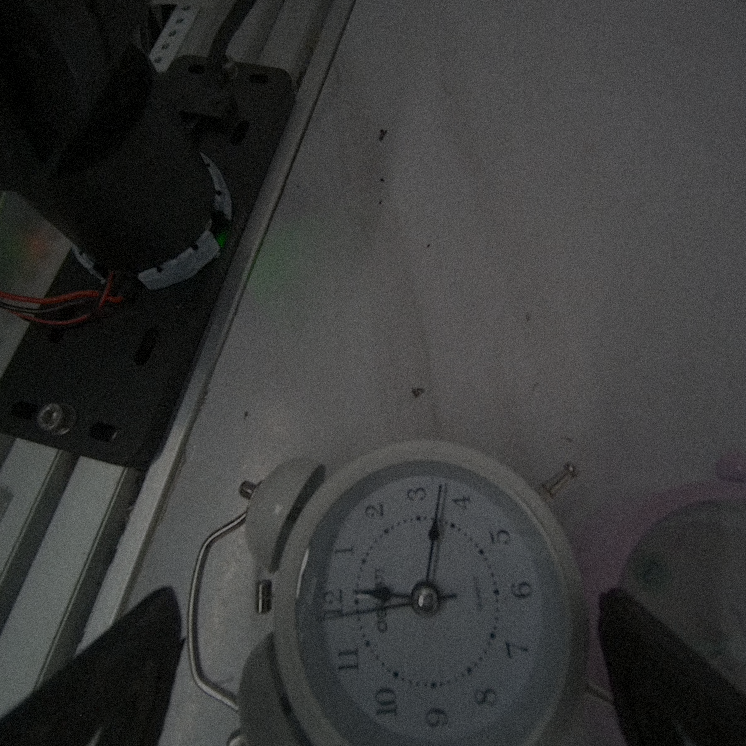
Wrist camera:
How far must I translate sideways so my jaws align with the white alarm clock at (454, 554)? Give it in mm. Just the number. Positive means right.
16
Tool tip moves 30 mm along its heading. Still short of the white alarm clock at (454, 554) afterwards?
No
